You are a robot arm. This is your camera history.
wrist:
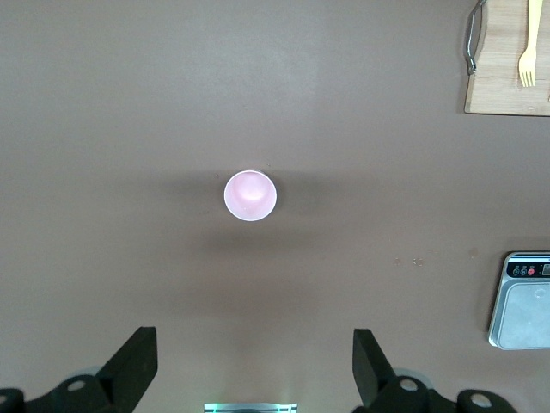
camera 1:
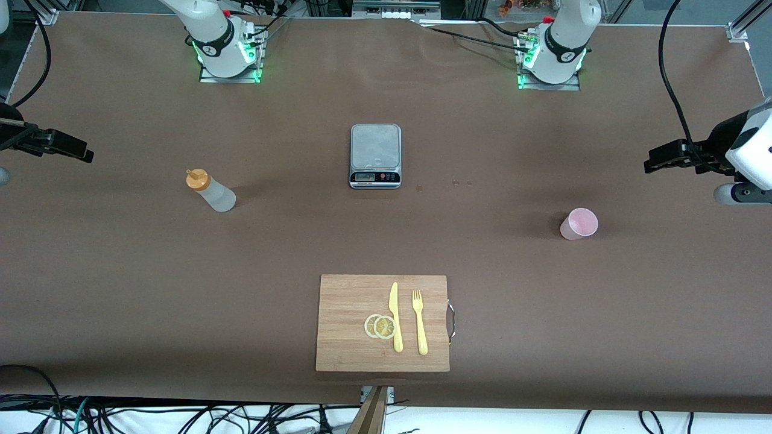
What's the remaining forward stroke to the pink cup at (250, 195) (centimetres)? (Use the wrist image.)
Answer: 40.8
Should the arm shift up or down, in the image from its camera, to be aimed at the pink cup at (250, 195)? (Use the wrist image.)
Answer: up
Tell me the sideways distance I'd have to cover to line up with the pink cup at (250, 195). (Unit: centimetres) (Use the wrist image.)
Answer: left 3.6
